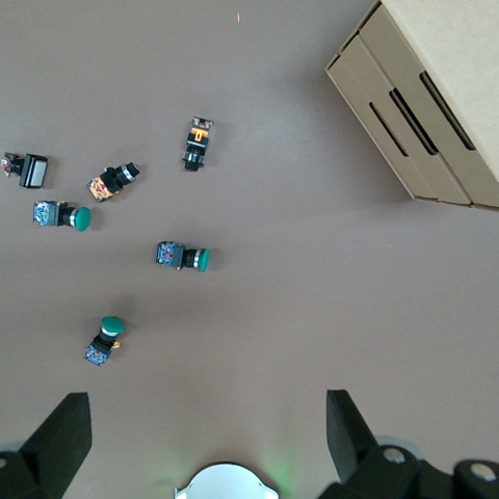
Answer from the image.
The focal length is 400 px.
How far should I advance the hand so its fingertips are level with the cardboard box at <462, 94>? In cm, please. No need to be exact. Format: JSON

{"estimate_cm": 22}

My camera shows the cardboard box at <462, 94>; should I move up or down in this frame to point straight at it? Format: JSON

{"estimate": "up"}

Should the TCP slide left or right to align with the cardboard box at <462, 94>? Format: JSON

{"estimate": "right"}

